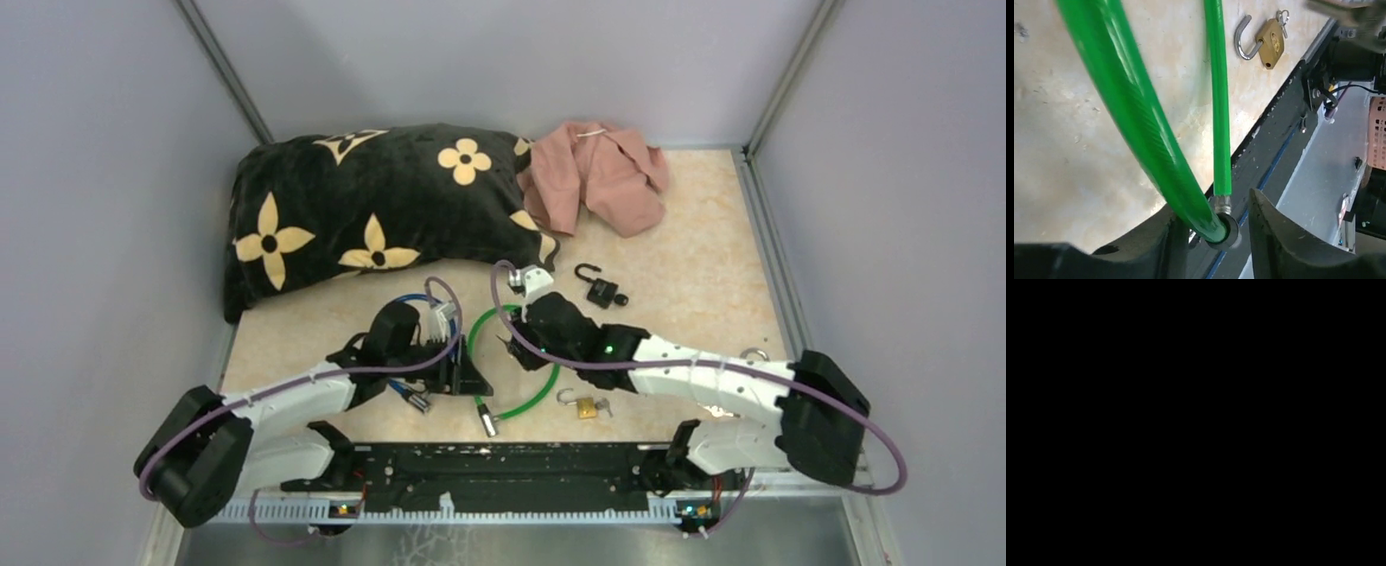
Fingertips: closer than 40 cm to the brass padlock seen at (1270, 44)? yes
